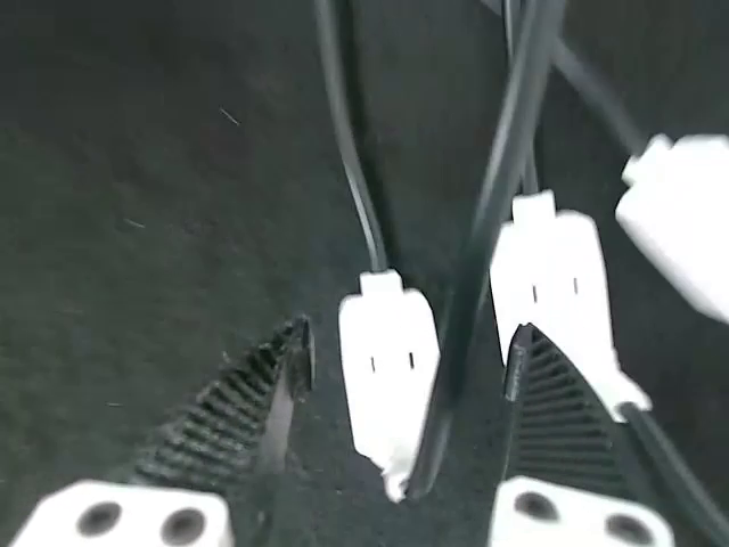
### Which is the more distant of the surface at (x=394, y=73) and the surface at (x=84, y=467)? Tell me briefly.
the surface at (x=84, y=467)

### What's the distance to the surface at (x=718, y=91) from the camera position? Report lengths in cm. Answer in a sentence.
It's 14.4 cm away.

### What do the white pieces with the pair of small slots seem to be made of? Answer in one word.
Plastic

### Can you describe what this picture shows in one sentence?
A gripper with two ridged black fingers is positioned over a dark surface where several white slotted connectors with grey cables are lying.

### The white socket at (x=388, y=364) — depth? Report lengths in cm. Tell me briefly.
Maybe 15.9 cm.

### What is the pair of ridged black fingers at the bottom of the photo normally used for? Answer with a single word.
Gripping

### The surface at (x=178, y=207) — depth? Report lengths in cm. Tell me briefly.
About 15.9 cm.

